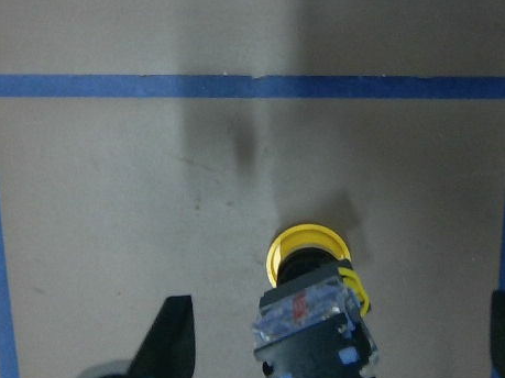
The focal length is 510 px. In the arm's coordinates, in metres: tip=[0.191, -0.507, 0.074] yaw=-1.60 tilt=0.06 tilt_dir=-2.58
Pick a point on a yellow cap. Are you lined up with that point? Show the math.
Yellow cap: pixel (307, 235)
Where the gripper would land: (331, 271)
Gap right in the image ≈ -0.007 m
Gap up in the image ≈ -0.005 m (measured in the arm's xy plane; from this camera angle, the point appears above the landing spot)
Image right, in the arm's axes = (cos(yaw), sin(yaw)) = (cos(-1.60), sin(-1.60)) = (-0.029, -1.000)
Image up, in the arm's axes = (-sin(yaw), cos(yaw)) = (1.000, -0.029)
Move = gap right × image right + gap up × image up = -0.007 × (-0.029, -1.000) + (-0.005) × (1.000, -0.029) = (-0.005, 0.007) m
Goal = tip + move = (0.191, -0.507) + (-0.005, 0.007) = (0.186, -0.500) m
Distance to move = √((-0.005)² + 0.007²) = 0.009 m
Lined up (within 0.02 m)? 0.009 < 0.02, so yes
